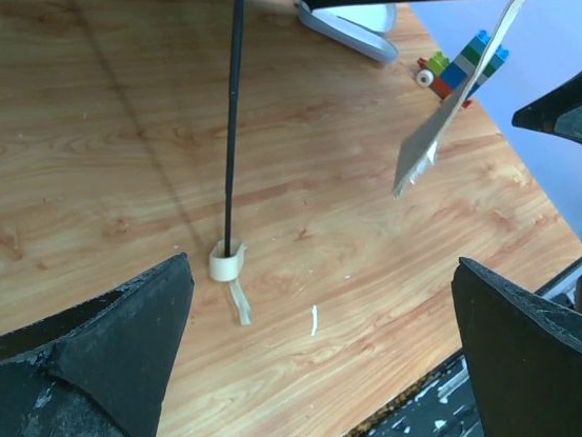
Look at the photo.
**Would you say the point at (433, 214) sits under 33 cm away from the camera?
(1) No (2) Yes**
(1)

**how far away is the point at (219, 63) from the camera in this shot
(1) 18 cm (2) 61 cm (3) 33 cm (4) 10 cm**
(2)

**Depth of the point at (341, 154) from the viewer?
(1) 62 cm (2) 94 cm (3) 41 cm (4) 27 cm**
(1)

**Find the depth of the point at (243, 326).
(1) 80 cm (2) 45 cm (3) 142 cm (4) 252 cm**
(2)

**I'd like the distance from the camera to the point at (162, 299).
(1) 13 cm (2) 34 cm (3) 21 cm**
(1)

**Find out if the point at (430, 200) is farther than 160 cm from the camera
(1) No (2) Yes**
(1)

**Looking at this photo, what's the depth of the point at (394, 302)?
(1) 53 cm (2) 106 cm (3) 27 cm**
(1)

